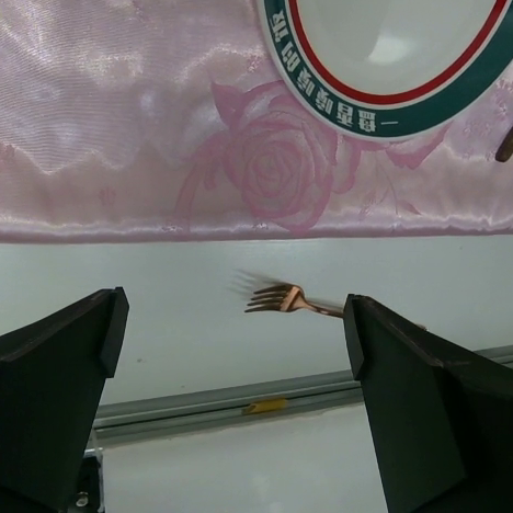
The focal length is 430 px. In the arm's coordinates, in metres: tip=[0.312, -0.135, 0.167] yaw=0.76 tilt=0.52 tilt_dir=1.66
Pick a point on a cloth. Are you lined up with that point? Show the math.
Cloth: pixel (70, 113)
Going straight down, the gripper lands at: (164, 176)
Offset right in the image ≈ -0.049 m
Offset up in the image ≈ 0.041 m
Image right, in the arm's axes = (cos(yaw), sin(yaw)) = (cos(0.76), sin(0.76)) = (0.725, 0.689)
Image up, in the arm's axes = (-sin(yaw), cos(yaw)) = (-0.689, 0.725)
Move = offset right × image right + offset up × image up = -0.049 × (0.725, 0.689) + 0.041 × (-0.689, 0.725) = (-0.064, -0.004) m
New position = tip + move = (0.312, -0.135) + (-0.064, -0.004) = (0.248, -0.139) m
Distance to move = √((-0.064)² + (-0.004)²) = 0.064 m
Lined up (within 0.02 m)? 0.064 ≥ 0.02, so no
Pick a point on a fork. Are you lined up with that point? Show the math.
Fork: pixel (280, 298)
Going straight down, the gripper lands at: (164, 176)
Offset right in the image ≈ 0.087 m
Offset up in the image ≈ -0.116 m
Image right, in the arm's axes = (cos(yaw), sin(yaw)) = (cos(0.76), sin(0.76)) = (0.725, 0.689)
Image up, in the arm's axes = (-sin(yaw), cos(yaw)) = (-0.689, 0.725)
Move = offset right × image right + offset up × image up = 0.087 × (0.725, 0.689) + (-0.116) × (-0.689, 0.725) = (0.143, -0.024) m
New position = tip + move = (0.312, -0.135) + (0.143, -0.024) = (0.455, -0.159) m
Distance to move = √(0.143² + (-0.024)²) = 0.145 m
Lined up (within 0.02 m)? 0.145 ≥ 0.02, so no
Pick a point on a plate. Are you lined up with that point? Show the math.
Plate: pixel (385, 63)
Going straight down, the gripper lands at: (164, 176)
Offset right in the image ≈ 0.150 m
Offset up in the image ≈ 0.065 m
Image right, in the arm's axes = (cos(yaw), sin(yaw)) = (cos(0.76), sin(0.76)) = (0.725, 0.689)
Image up, in the arm's axes = (-sin(yaw), cos(yaw)) = (-0.689, 0.725)
Move = offset right × image right + offset up × image up = 0.150 × (0.725, 0.689) + 0.065 × (-0.689, 0.725) = (0.064, 0.150) m
New position = tip + move = (0.312, -0.135) + (0.064, 0.150) = (0.376, 0.015) m
Distance to move = √(0.064² + 0.150²) = 0.163 m
Lined up (within 0.02 m)? 0.163 ≥ 0.02, so no
